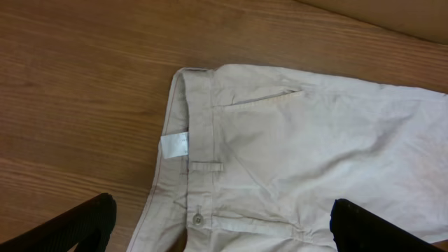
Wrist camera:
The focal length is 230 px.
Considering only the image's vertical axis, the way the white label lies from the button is up.
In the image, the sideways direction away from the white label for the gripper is right.
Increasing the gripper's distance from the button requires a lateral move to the right.
